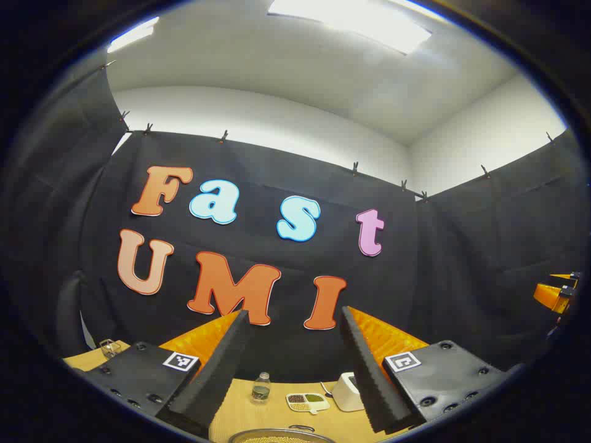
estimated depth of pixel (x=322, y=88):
1.6 m
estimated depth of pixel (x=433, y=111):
1.4 m
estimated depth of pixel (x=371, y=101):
1.6 m
